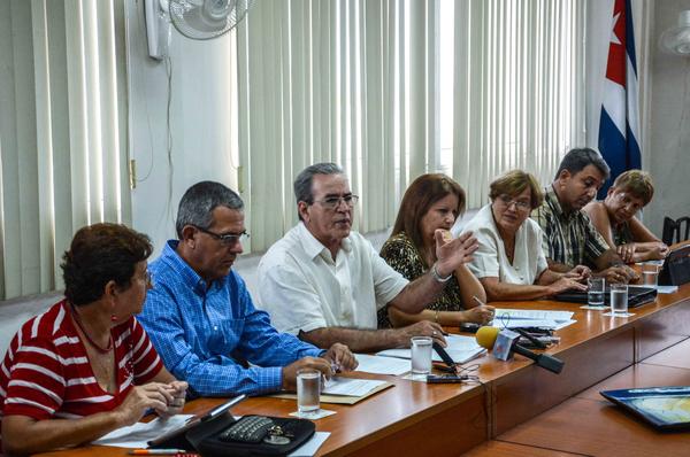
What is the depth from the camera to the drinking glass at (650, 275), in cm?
388.5
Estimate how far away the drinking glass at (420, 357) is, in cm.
229.1
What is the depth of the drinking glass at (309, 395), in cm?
195.7
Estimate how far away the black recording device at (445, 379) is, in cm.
222.9
